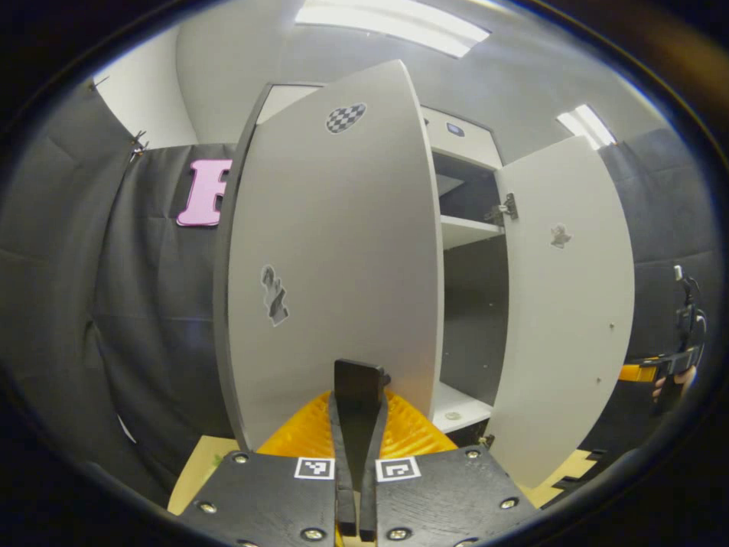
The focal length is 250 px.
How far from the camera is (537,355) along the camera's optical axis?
0.981 ft

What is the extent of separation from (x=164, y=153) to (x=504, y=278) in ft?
3.913

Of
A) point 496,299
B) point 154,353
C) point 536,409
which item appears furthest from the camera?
point 154,353

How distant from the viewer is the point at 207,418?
1.897 feet

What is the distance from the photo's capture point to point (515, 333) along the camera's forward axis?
1.159 feet

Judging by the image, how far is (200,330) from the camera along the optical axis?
24.34 inches

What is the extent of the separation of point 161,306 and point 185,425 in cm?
51.5

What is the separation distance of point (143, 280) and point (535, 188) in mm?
1037

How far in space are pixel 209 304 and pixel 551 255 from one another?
0.846 m

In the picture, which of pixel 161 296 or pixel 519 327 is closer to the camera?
pixel 519 327

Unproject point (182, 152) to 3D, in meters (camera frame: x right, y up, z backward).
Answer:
(-0.702, 0.542, -0.641)

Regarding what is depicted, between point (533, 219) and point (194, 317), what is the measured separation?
888 millimetres

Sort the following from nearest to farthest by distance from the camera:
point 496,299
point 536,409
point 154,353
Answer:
point 536,409, point 496,299, point 154,353

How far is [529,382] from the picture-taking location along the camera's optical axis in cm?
30.0

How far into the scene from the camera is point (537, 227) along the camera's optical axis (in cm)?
31.0

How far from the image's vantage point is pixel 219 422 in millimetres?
594

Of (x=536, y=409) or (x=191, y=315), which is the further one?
(x=191, y=315)

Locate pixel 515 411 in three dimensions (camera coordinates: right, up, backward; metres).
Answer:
(0.277, -0.281, -0.311)

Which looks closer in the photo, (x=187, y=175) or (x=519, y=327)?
(x=519, y=327)

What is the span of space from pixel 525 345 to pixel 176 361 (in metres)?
0.925

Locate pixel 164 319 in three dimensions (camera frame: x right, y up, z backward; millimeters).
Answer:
(-629, -165, -570)

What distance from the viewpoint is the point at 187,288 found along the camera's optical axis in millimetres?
618

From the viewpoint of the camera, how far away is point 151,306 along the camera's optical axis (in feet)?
1.821
